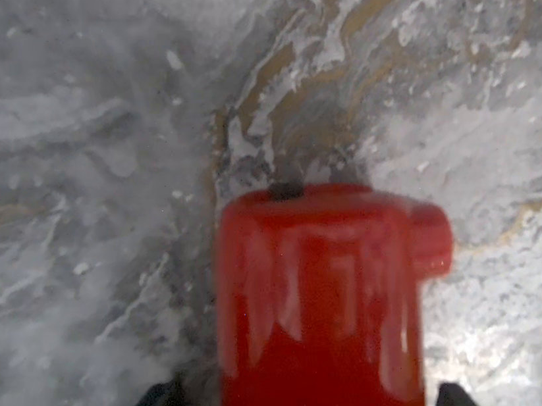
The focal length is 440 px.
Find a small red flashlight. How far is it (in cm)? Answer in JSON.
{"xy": [322, 335], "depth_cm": 6.7}
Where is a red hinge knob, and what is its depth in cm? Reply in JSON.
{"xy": [427, 246], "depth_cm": 7.3}
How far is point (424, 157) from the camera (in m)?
0.10
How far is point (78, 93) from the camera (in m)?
0.09
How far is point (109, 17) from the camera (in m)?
0.09
